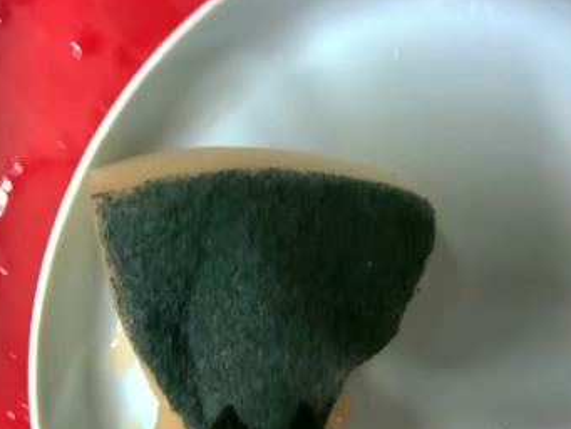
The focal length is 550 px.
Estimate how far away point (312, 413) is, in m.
0.087
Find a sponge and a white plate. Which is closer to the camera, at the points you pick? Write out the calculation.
Sponge: pixel (267, 243), depth ≈ 8.2 cm
White plate: pixel (546, 74), depth ≈ 12.6 cm
Depths: 8.2 < 12.6
Answer: sponge
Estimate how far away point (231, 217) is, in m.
0.083
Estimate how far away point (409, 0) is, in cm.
11.5
